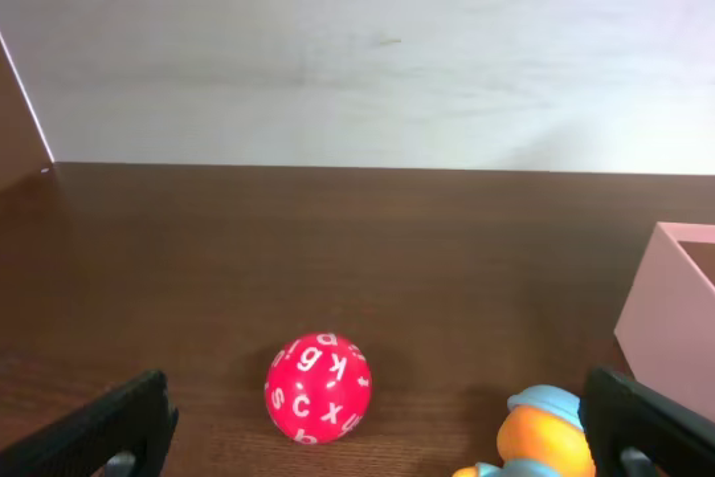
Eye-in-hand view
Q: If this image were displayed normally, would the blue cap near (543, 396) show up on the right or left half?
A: right
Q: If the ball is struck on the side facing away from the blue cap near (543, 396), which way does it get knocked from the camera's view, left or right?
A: right
